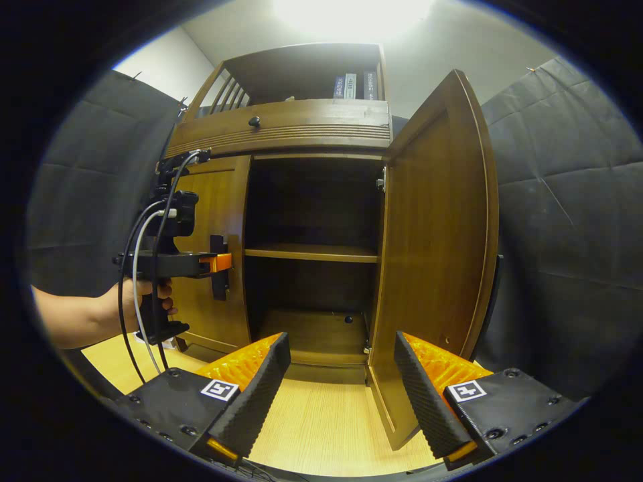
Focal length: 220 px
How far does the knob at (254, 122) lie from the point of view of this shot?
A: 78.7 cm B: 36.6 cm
B
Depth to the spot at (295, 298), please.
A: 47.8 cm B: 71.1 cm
B
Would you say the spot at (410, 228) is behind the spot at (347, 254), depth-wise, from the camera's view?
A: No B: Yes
A
